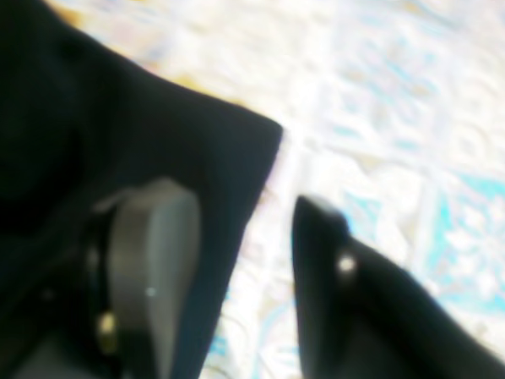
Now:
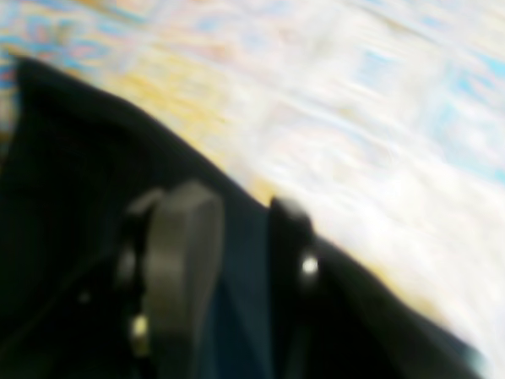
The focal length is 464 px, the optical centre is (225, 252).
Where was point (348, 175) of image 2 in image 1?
[167, 7]
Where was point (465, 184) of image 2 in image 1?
[283, 4]
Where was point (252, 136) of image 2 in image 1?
out of view
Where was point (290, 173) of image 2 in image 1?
[107, 11]
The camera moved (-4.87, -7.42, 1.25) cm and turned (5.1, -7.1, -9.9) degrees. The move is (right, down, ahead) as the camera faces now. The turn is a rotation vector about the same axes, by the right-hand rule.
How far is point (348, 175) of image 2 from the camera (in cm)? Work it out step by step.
Match in image 1: (167, 7)
Lens distortion: small
Corrected for the turn = (167, 7) rotated by (-5.1, 7.1, 9.9) degrees = (263, 57)
Disparity in y = 57 − 175 = -118 px
Pixels from centre = 57 − 252 = -195 px
Depth = (focal length × move down − pixels from centre × move ahead) / disparity = (464 × (-7.42) − (-195) × 1.25) / (-118) = (-3442.88 − (-243.75)) / (-118) = -3199.13 / (-118) = 27.1 cm
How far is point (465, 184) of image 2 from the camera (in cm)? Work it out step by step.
Match in image 1: (283, 4)
Lens distortion: small
Corrected for the turn = (283, 4) rotated by (-5.1, 7.1, 9.9) degrees = (377, 67)
Disparity in y = 67 − 184 = -117 px
Pixels from centre = 67 − 252 = -185 px
Depth = (focal length × move down − pixels from centre × move ahead) / disparity = (464 × (-7.42) − (-185) × 1.25) / (-117) = (-3442.88 − (-231.25)) / (-117) = -3211.63 / (-117) = 27.4 cm
